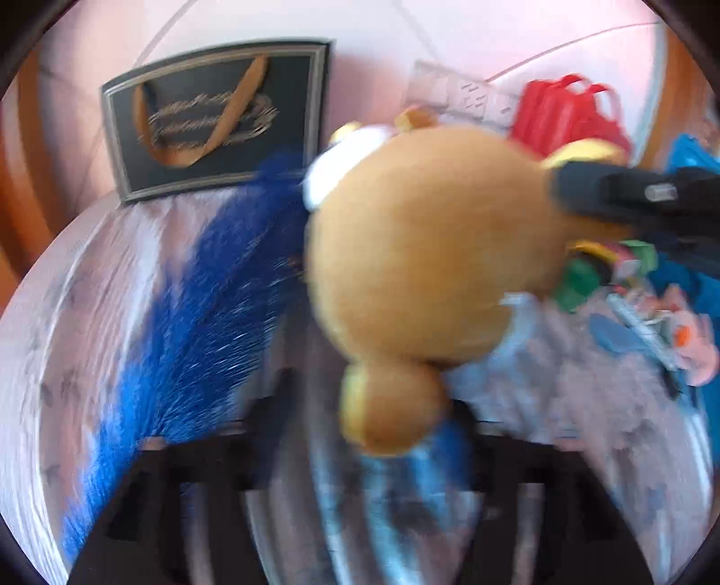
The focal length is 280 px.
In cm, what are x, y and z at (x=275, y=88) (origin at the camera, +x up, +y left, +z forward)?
(22.4, 8.6, 21.4)

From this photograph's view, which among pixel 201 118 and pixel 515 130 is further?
pixel 515 130

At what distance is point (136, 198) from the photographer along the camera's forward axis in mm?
256

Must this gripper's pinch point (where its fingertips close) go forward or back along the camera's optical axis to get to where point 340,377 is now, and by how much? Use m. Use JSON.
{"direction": "forward", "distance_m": 0.022}

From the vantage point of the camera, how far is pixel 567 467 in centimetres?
4.9

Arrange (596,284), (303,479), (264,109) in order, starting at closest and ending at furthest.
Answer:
1. (303,479)
2. (596,284)
3. (264,109)

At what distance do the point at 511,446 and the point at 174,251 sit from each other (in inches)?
10.68

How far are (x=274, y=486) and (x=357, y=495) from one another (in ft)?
0.133

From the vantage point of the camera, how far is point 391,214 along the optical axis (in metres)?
0.077

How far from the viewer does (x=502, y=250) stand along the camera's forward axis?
7.2 cm

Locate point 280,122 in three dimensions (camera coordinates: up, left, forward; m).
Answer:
(0.198, 0.085, 0.246)

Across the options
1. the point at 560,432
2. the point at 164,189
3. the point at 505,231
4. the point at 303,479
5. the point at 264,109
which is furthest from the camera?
the point at 164,189

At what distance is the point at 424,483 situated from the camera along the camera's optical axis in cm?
11.9

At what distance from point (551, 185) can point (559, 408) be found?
167 millimetres

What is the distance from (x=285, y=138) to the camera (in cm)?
26.3

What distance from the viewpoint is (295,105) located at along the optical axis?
235 millimetres

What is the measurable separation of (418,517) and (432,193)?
144 millimetres

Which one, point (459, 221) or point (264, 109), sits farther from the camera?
point (264, 109)

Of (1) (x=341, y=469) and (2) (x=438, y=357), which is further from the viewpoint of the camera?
(1) (x=341, y=469)

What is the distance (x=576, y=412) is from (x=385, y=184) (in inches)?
8.33

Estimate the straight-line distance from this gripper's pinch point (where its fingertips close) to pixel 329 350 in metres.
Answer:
0.036

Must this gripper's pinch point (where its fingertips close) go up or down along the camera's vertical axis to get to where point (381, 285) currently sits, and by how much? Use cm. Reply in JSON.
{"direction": "up", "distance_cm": 4.0}

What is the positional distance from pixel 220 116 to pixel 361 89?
0.739 feet

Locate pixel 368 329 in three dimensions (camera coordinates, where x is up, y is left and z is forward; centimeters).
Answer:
(-0.8, -0.3, 8.2)

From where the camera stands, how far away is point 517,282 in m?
0.075

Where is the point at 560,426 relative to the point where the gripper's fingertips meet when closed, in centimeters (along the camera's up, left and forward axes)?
(-5.3, -14.5, 1.2)

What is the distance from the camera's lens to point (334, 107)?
341 millimetres
